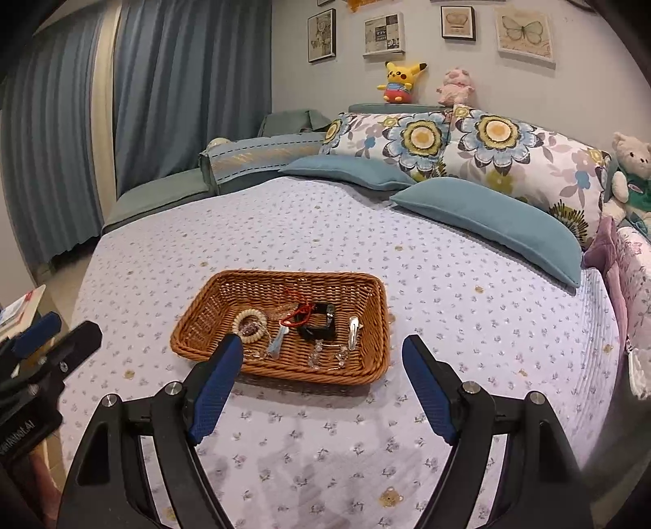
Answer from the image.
Prompt: Where along the depth axis is the surface at (434, 89), counting from the camera in cm? Leave out the unit.
Response: 93.6

Prompt: Where along the depth axis is the basket near (368, 292), counting from the camera in cm? Leave out the unit.
Response: 38.6

Prompt: Where along the depth axis is the bed near (468, 326), counting from the camera in cm? Leave out the unit.
Response: 39.1

Prompt: Where along the depth axis is the surface at (214, 375), counting from the camera in cm? Leave out the unit.
Response: 8.3

Prompt: Where along the depth axis is the surface at (342, 269), counting from the camera in cm? Leave out the unit.
Response: 52.5

